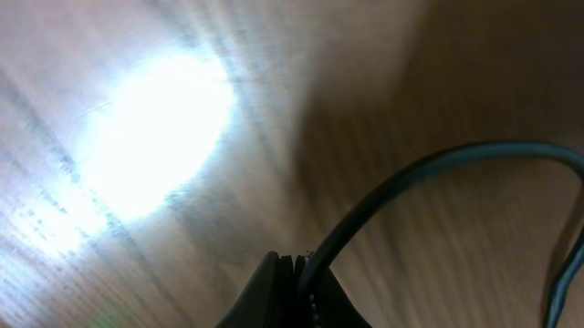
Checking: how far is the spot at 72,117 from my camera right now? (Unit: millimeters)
107 millimeters

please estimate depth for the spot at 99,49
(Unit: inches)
3.8 inches

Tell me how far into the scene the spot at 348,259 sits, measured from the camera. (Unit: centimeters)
12.8 centimeters

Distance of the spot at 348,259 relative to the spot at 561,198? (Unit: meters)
0.087 meters

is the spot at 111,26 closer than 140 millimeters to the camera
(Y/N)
Y

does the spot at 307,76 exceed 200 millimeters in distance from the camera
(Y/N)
N

